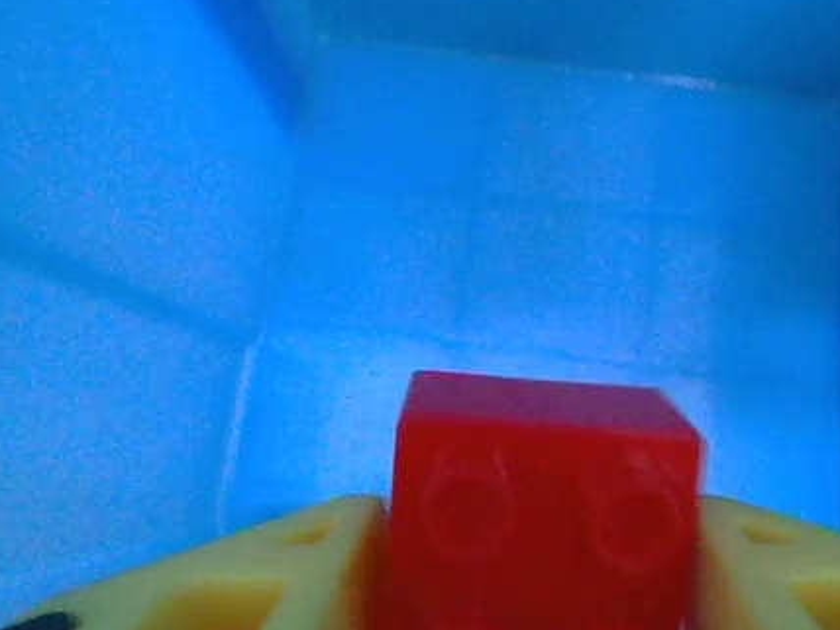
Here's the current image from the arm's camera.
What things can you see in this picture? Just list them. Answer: A red brick, yellow gripper fingers, blue surfaces
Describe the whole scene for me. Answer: Two yellow gripper fingers come in from the bottom corners with a red block between them. Behind it are smooth blue surfaces that look like the floor and walls of a bin or tray. The picture is a little blurry and grainy, and nothing else stands out in the blue area.
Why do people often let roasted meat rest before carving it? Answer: Resting helps the meat keep more of its juices when it is cut.
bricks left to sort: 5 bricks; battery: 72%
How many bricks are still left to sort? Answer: There are 5 bricks left to sort.
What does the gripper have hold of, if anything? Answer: A red toy brick
